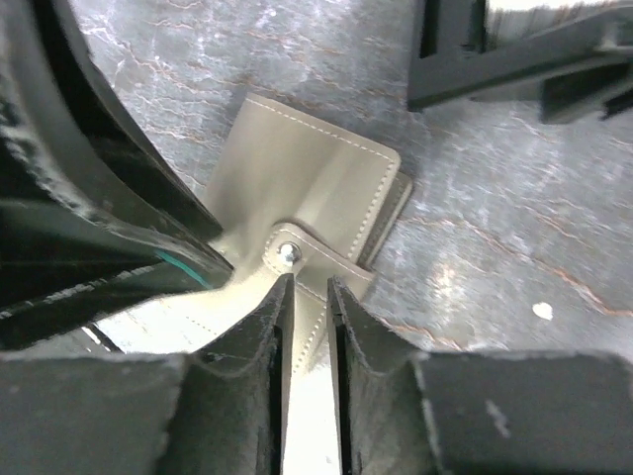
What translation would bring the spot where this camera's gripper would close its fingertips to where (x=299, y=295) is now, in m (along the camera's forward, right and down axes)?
(0.017, -0.005, 0.007)

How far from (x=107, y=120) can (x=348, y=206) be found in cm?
8.6

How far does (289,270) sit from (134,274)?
64 millimetres

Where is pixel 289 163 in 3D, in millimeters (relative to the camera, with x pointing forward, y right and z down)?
(156, -10, -30)

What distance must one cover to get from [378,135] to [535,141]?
0.206ft

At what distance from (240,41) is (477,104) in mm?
108

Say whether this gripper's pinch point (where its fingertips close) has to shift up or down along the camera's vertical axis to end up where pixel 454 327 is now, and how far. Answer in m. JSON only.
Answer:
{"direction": "down", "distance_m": 0.021}

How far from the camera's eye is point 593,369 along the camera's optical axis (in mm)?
34

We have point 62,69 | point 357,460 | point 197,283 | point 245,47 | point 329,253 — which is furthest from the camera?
point 245,47

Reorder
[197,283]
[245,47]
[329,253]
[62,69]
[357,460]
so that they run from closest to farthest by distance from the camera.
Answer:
[357,460], [62,69], [197,283], [329,253], [245,47]

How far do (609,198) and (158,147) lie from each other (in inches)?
7.84

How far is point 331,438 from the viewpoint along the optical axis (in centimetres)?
18.5

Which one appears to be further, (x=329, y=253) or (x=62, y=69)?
(x=329, y=253)

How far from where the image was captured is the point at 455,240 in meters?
0.165

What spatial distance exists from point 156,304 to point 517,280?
17.1 centimetres

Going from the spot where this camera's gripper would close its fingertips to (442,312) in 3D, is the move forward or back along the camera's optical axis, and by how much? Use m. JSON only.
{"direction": "forward", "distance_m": 0.019}

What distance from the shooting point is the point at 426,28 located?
0.422 feet

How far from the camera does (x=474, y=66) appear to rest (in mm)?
109

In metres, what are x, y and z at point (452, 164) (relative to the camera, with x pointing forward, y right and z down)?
(0.162, 0.058, -0.031)

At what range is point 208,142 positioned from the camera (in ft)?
0.607

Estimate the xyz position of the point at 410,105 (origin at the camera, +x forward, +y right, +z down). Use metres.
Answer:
(0.135, 0.034, -0.047)

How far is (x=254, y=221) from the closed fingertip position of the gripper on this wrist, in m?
0.038

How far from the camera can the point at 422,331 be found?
0.560 feet

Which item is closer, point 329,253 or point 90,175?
point 90,175

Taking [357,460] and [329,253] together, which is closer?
[357,460]

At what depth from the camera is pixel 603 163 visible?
5.91 inches

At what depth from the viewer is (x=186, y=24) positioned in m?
0.182
